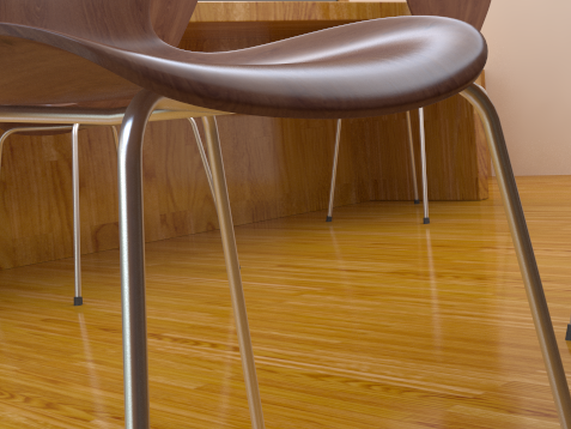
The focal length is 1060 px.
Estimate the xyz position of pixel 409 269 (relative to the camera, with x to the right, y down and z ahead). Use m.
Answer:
(0.25, 0.11, 2.11)

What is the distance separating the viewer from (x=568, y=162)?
12.9 feet

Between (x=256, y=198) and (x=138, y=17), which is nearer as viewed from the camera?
(x=138, y=17)

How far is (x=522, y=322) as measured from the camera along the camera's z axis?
154 cm

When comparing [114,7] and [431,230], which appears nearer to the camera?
[114,7]

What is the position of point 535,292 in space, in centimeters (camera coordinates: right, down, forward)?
(17, 5, 74)

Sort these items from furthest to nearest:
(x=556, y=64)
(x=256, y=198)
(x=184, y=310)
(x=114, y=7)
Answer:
(x=556, y=64)
(x=256, y=198)
(x=184, y=310)
(x=114, y=7)

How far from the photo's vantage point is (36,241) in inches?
107

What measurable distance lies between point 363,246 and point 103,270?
61cm

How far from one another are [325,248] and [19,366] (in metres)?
1.09

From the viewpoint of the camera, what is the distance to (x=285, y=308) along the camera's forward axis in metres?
1.81

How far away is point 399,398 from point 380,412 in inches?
2.2

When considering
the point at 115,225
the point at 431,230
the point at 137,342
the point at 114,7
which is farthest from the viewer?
the point at 115,225

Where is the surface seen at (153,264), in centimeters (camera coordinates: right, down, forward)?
(-31, 12, 251)

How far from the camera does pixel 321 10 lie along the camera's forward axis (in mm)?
2793

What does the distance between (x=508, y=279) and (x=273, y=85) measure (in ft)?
4.61

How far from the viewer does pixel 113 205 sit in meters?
2.88

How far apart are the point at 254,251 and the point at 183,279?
0.39 m

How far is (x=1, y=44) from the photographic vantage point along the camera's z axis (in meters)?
0.54

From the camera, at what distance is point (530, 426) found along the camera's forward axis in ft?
3.51

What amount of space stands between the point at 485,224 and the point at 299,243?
474 mm

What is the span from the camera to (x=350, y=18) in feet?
9.42

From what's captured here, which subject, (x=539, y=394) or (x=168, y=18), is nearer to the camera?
(x=539, y=394)
